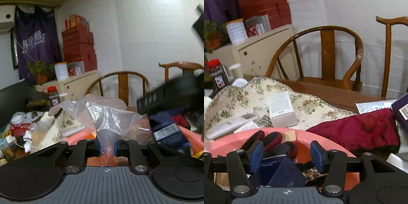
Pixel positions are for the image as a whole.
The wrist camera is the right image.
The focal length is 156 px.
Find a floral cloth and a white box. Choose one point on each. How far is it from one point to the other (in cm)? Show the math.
Floral cloth: pixel (245, 97), depth ~ 51.6 cm
White box: pixel (282, 110), depth ~ 40.1 cm
Difference across the image ~ 13.6 cm
Depth difference = 51.6 - 40.1 = 11.5 cm
Total distance = sqrt(difference across the image**2 + depth difference**2) = sqrt(13.6**2 + 11.5**2) = 17.8 cm
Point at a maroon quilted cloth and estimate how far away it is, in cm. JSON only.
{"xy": [358, 130], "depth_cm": 30.1}
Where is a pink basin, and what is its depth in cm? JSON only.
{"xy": [233, 142], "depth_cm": 25.7}
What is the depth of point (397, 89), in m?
1.069
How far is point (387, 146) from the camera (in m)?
0.251
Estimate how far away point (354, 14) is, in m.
0.939
